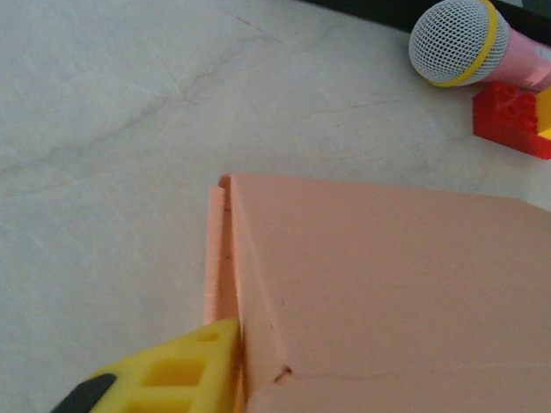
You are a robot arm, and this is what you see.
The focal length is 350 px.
How far is the point at <120, 25> from me, looking through this camera? Tell me briefly.
7.5 inches or so.

Tell me which of the point at <185, 35> and the point at <102, 172> sits nearer to the lens. Answer in a sentence.
The nearer one is the point at <102, 172>.

What distance separates the red brick at <511, 125> from the camera? Tell me briefly.
Depth: 8.8 inches.

Please report the distance between the lens and the pink microphone at <467, 43>. Tell me briefly.
7.9 inches from the camera.

Find how much deeper the point at <315, 122> is than the point at <198, 202> in this image. Tell me briefly.
by 1.3 inches

The point at <150, 174> and the point at <465, 59>: which one is nearer to the camera? Answer in a sentence.
I'd say the point at <150, 174>.

